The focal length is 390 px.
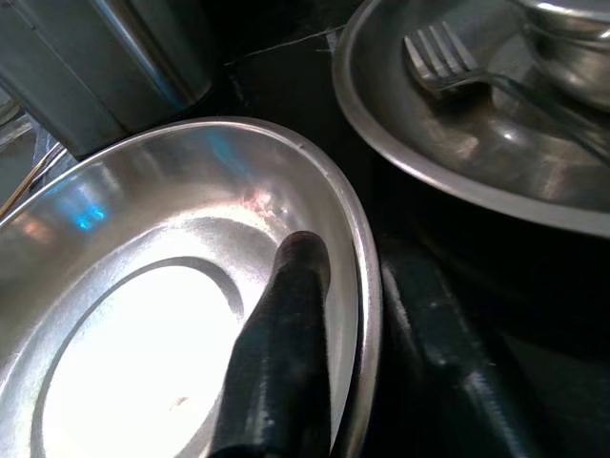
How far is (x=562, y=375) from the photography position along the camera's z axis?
9.5 centimetres

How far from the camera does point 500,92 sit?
13.8cm

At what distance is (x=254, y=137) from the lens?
14.1 cm

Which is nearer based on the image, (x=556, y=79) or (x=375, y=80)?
(x=556, y=79)

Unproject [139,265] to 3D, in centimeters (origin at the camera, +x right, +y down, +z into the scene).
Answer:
(-7.4, 1.9, 16.8)

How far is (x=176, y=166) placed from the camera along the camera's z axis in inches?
6.74

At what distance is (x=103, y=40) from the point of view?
188 mm

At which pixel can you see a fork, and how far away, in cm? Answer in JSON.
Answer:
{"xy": [449, 63], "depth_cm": 15.6}

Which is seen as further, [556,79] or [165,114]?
[165,114]

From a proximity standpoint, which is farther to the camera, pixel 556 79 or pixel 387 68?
pixel 387 68

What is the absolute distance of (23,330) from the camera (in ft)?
0.545

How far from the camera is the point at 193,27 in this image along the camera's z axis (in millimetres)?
225

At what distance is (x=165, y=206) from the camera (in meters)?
0.179

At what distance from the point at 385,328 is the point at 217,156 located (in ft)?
0.368

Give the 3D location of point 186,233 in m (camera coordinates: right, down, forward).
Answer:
(-0.054, 0.004, 0.169)

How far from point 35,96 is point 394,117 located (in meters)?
0.195

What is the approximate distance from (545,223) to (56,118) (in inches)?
9.64

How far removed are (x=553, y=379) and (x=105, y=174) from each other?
0.188 meters
